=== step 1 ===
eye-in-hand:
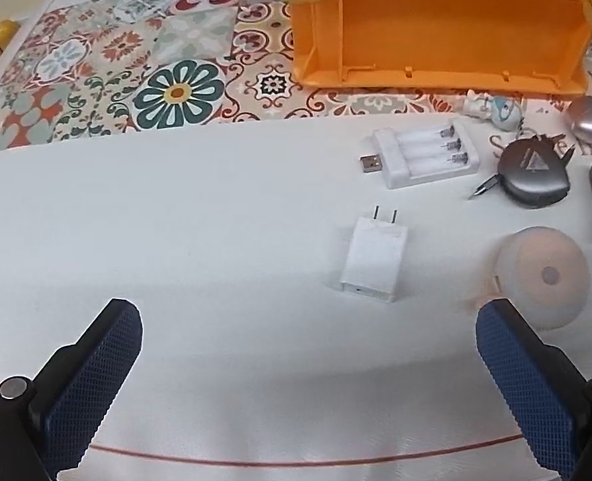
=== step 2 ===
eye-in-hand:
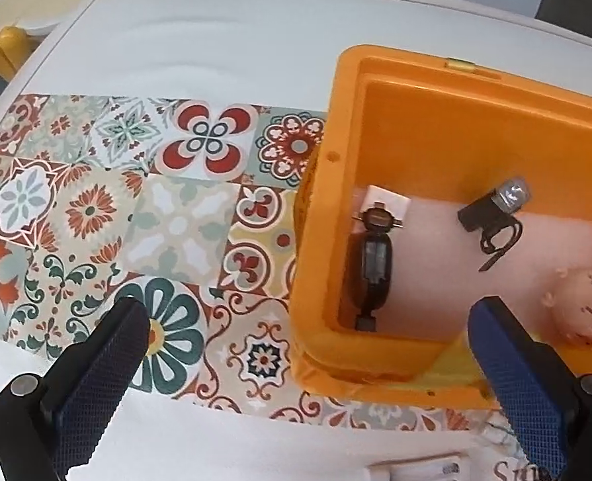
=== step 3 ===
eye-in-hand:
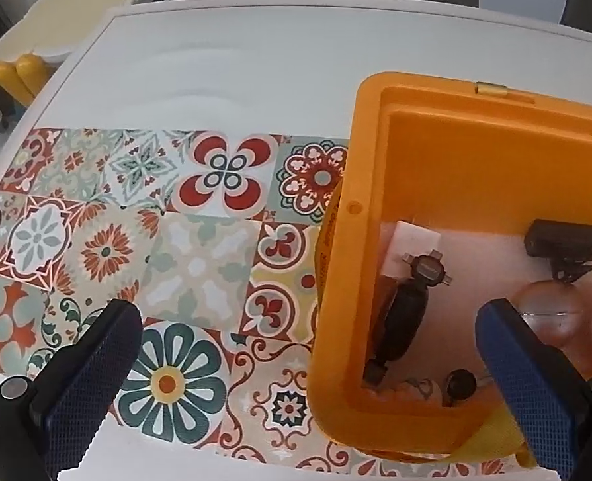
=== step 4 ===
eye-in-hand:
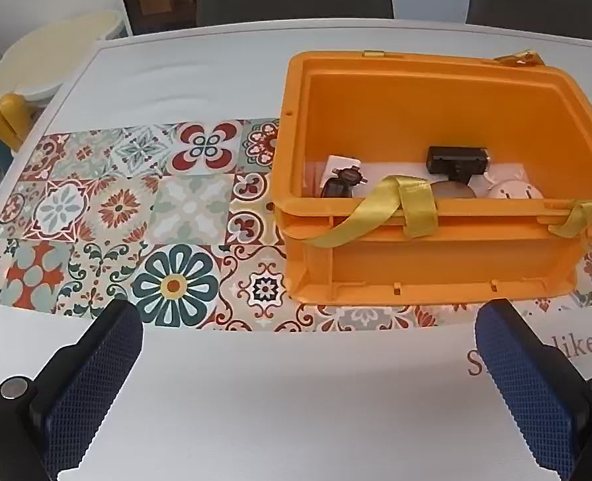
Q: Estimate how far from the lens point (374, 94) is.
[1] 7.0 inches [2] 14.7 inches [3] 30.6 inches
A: 2
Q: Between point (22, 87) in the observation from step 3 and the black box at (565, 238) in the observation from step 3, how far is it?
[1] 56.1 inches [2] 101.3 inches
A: 1
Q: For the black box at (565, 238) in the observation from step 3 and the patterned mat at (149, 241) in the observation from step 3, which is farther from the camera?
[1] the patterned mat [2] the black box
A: 1
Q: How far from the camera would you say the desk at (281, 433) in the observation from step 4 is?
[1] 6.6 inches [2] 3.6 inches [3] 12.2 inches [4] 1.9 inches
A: 3
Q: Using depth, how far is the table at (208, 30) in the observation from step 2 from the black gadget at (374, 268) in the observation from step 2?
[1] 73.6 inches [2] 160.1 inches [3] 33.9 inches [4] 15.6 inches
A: 4
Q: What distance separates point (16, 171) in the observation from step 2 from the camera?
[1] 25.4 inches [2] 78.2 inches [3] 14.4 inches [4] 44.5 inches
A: 3
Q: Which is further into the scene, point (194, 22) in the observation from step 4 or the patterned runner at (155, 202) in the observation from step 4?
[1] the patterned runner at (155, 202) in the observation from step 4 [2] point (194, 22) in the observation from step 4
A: 2
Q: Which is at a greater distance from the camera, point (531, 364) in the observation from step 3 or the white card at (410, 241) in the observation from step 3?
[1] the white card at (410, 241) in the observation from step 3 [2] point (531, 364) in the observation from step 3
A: 1
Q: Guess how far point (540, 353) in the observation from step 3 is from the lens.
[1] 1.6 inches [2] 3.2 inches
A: 2
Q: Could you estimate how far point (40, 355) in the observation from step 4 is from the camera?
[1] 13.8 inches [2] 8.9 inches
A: 1
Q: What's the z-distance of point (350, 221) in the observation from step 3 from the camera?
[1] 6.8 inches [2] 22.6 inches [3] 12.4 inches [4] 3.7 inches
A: 1
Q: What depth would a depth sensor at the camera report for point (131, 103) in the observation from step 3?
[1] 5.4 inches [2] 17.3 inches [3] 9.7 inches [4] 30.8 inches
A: 2
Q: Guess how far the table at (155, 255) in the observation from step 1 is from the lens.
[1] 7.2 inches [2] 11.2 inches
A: 2
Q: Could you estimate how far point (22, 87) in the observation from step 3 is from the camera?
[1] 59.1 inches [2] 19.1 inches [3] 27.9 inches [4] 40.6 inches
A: 4
